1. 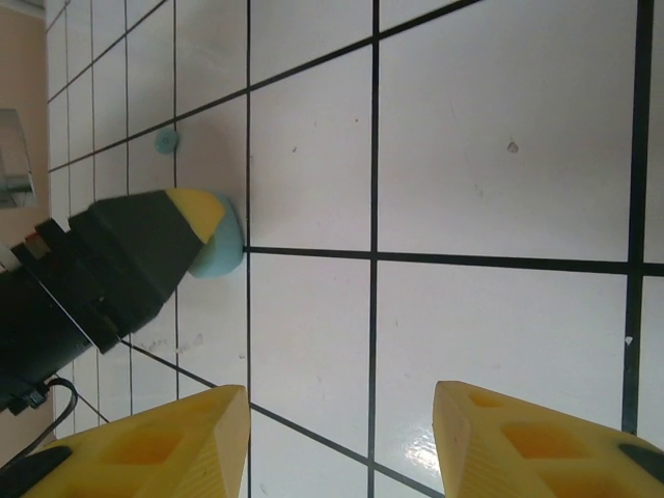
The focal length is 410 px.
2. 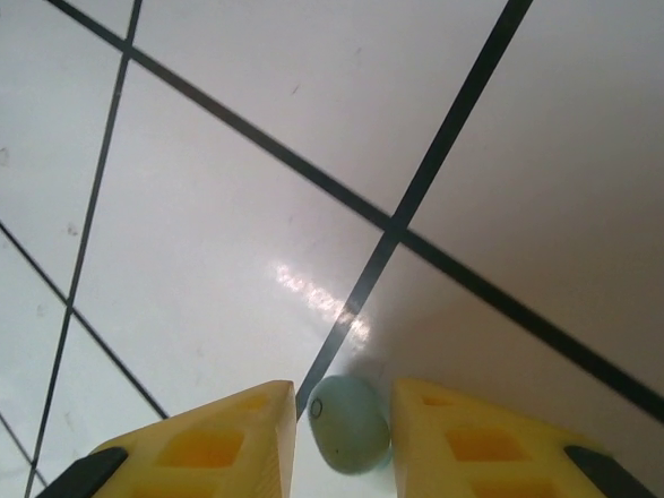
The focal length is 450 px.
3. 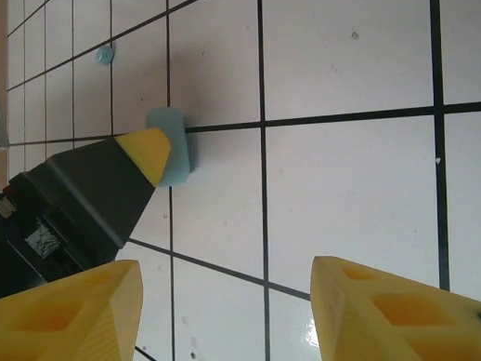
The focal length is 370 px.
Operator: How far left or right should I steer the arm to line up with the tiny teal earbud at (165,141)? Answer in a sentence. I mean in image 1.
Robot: Lining my fingers up with the tiny teal earbud at (165,141) takes a sideways move of 132 millimeters to the left.
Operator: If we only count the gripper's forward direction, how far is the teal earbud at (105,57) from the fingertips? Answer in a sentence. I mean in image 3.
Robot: The remaining forward travel before the fingers are even with the teal earbud at (105,57) is 301 millimeters.
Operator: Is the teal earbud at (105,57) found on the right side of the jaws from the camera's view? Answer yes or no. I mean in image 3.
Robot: No
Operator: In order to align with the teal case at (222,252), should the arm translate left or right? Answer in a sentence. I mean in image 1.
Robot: Horizontally, the teal case at (222,252) is offset from the gripper to the left.
